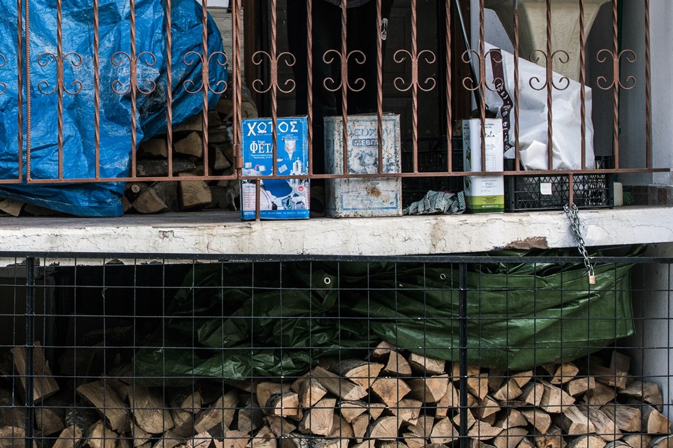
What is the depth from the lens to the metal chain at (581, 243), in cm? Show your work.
Opposite edges: (568, 204), (594, 283)
Real size across the view: about 36.5 cm
Size in the image = sqrt((594 - 568)^2 + (283 - 204)^2) = 83 px
Focal length: about 2210 px
Depth = focal length * real size / size in the image = 2210 * 36.5 / 83 = 971.9 cm
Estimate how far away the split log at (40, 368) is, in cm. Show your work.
Opposite edges: (16, 346), (39, 401)
Real size across the view: about 29.2 cm
Size in the image = sqrt((39 - 16)^2 + (401 - 346)^2) = 60 px
Depth = focal length * real size / size in the image = 2210 * 29.2 / 60 = 1075.5 cm
